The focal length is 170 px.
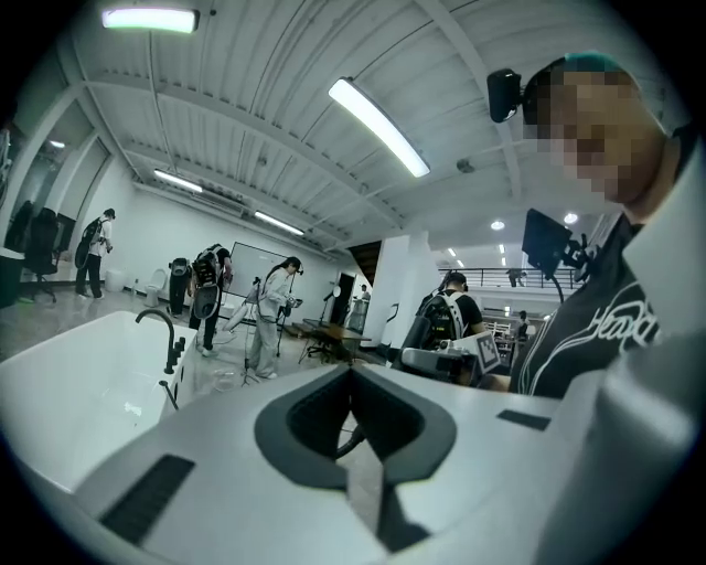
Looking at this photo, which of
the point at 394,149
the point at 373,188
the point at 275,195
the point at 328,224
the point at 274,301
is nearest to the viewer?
the point at 394,149

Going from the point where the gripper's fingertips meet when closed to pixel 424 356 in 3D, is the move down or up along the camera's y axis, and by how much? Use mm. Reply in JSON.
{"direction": "down", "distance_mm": 52}

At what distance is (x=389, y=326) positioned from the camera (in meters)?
3.06

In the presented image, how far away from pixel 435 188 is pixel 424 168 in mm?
738

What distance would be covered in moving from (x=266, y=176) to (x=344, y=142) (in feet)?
5.17

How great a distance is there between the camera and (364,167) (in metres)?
1.90

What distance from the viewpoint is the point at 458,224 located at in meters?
2.53

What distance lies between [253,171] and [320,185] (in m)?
1.21

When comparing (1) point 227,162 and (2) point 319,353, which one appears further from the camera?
(2) point 319,353

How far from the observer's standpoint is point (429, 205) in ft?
7.63

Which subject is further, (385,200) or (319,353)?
(319,353)

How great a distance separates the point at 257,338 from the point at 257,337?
0.01m

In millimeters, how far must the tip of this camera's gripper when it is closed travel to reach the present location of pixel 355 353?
3124

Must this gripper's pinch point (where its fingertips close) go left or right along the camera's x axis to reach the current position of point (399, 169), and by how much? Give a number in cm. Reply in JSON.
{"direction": "right", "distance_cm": 60.6}

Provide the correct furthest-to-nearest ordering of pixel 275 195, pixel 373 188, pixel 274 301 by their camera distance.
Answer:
pixel 275 195
pixel 373 188
pixel 274 301

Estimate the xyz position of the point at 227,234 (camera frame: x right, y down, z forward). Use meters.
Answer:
(-3.138, -1.219, 3.601)

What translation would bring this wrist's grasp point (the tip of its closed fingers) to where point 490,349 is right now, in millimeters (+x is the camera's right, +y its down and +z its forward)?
(222, 57, 105)

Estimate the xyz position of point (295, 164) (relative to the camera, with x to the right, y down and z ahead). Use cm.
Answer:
(-80.7, -170.5, 205.7)

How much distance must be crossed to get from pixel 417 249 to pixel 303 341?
3.18 meters

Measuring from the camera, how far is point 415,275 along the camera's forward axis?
7.936 feet

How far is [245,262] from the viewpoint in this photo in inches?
100.52

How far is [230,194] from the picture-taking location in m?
3.02

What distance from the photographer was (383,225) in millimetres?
3095

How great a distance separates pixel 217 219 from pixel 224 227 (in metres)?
0.30

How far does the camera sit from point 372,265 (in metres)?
4.67

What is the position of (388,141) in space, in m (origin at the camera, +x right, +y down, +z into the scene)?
(0.331, -1.218, 1.169)

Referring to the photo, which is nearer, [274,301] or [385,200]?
[274,301]
